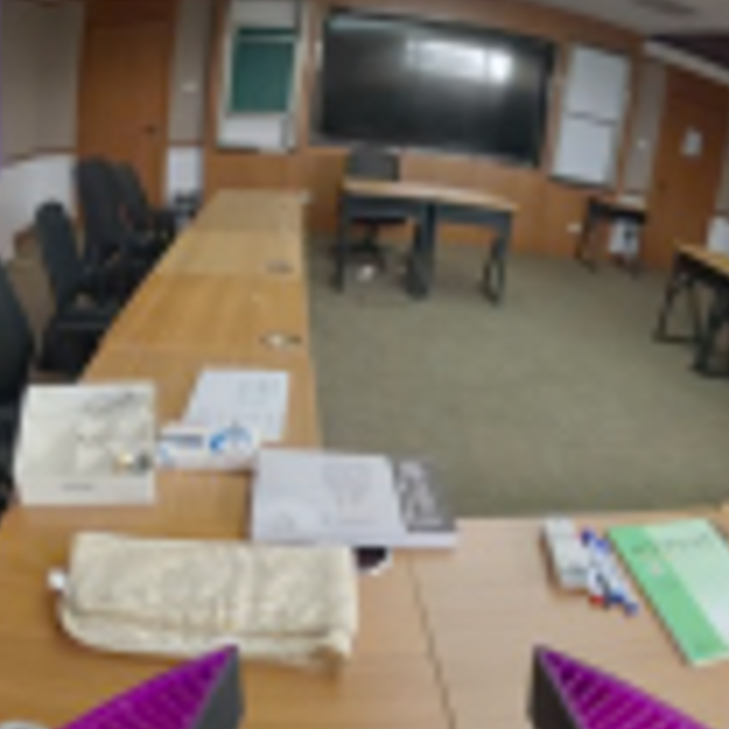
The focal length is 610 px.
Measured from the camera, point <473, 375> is 326 centimetres away.
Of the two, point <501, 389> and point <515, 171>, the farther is point <515, 171>.
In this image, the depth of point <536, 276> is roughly 547 centimetres.
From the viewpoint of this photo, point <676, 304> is 529 centimetres away.
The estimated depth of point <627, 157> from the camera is 599 centimetres.
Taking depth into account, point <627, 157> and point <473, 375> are 424 centimetres apart.
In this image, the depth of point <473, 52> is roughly 530 centimetres.
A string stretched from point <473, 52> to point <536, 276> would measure 228 centimetres.
